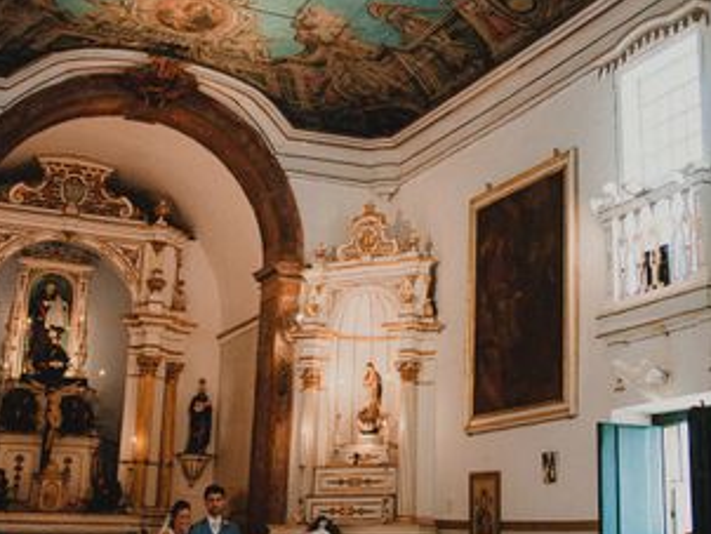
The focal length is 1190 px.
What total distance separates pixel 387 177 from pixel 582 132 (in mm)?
5416

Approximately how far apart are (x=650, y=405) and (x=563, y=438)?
5.23ft

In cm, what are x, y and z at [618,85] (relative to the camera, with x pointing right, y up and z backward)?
(288, 199, -1273)

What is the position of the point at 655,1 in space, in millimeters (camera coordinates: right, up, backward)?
(3197, 2833, -12248)

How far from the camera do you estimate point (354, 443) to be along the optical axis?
16.8 m

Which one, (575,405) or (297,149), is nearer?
(575,405)

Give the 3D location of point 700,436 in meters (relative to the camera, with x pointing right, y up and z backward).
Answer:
(3.08, -1.52, -10.49)

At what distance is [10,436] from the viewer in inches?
761

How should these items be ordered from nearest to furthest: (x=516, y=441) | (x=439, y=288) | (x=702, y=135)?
(x=702, y=135) < (x=516, y=441) < (x=439, y=288)

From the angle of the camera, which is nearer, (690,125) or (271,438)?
(690,125)

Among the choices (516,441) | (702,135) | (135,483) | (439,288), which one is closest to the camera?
(702,135)

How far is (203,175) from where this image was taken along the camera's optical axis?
19160 millimetres

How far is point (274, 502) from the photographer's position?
16.7 meters

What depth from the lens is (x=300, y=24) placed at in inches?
628

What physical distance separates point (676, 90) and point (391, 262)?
231 inches

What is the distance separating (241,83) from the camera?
17829mm

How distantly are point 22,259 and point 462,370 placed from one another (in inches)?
333

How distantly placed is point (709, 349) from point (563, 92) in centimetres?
443

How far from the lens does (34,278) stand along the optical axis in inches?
800

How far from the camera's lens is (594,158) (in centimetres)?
1308

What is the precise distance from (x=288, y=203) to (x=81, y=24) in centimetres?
388

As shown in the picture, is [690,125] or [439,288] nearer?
[690,125]

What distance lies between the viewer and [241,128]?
58.4 ft
